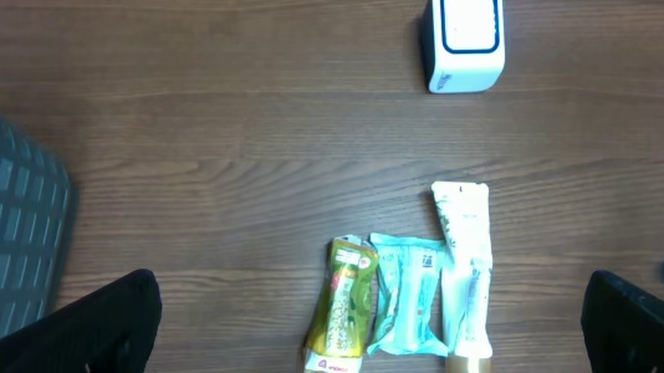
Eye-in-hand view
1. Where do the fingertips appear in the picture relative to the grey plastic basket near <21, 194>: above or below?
Below
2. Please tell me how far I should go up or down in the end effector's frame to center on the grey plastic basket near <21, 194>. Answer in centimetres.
Down 10.8 cm
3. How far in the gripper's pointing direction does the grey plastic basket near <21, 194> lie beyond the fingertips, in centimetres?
About 21.2 cm
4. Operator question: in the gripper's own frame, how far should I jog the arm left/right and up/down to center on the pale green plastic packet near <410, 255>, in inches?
Right 2.0 in, then down 8.9 in
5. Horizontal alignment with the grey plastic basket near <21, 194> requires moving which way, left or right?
Left
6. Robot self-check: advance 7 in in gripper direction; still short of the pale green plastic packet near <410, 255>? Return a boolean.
True
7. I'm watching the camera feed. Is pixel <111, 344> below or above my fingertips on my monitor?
Below
